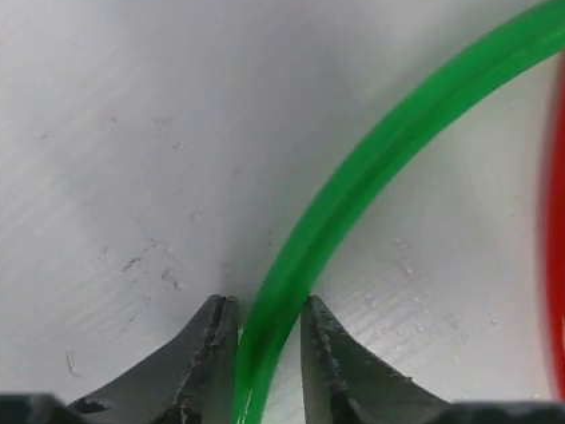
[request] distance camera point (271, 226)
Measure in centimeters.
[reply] 14.6 centimeters.
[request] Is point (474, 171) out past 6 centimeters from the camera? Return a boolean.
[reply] True
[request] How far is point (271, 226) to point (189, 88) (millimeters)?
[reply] 43 millimeters.
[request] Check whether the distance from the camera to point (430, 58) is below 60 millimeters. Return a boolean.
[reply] False
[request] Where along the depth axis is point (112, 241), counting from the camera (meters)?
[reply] 0.143 meters.
